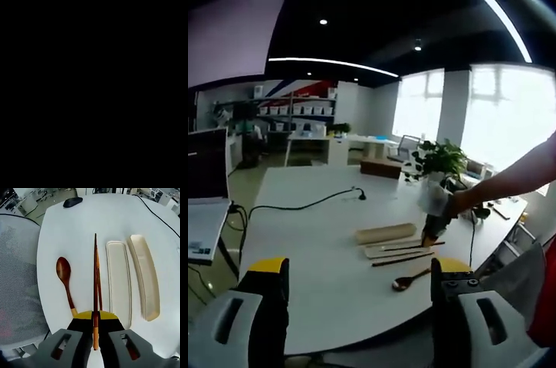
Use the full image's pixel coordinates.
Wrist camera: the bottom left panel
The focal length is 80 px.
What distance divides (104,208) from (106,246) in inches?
8.00

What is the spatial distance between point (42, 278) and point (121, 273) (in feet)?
0.73

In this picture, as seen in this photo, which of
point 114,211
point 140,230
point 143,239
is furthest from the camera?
point 114,211

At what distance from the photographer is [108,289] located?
0.609 feet

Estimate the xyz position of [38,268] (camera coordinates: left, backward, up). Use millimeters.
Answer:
(166, -215, 30)

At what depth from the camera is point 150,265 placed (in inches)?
6.54

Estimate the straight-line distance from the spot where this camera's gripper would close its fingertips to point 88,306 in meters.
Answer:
0.06

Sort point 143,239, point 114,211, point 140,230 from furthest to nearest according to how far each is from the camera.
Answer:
point 114,211
point 140,230
point 143,239

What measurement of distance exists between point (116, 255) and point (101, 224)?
4.84 inches

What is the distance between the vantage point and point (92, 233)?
21.3 centimetres

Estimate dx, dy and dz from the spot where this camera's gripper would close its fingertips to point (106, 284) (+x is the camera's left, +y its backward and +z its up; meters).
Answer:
(-0.022, -0.059, 0.035)

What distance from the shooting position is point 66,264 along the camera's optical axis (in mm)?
191

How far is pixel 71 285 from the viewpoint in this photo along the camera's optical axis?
0.642 feet

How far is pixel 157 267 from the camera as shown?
17.8 centimetres

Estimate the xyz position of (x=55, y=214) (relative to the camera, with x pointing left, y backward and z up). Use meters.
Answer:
(0.163, -0.253, 0.291)

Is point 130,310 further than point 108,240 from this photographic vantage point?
No

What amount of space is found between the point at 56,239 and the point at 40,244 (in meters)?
0.07

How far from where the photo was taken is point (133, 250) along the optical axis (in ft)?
0.58

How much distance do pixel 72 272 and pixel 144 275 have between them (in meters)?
0.19

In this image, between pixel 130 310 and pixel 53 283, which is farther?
pixel 53 283

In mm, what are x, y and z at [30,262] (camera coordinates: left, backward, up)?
(219, -227, 55)

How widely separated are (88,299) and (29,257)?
0.846 ft

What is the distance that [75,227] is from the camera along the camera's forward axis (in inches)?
8.82

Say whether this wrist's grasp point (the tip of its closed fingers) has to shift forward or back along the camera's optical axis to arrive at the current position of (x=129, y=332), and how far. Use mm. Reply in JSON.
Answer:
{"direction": "back", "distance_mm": 75}

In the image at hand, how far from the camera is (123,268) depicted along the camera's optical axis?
18.8 centimetres

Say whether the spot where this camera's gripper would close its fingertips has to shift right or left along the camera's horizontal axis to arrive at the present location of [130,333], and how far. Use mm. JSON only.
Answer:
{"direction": "right", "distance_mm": 18}
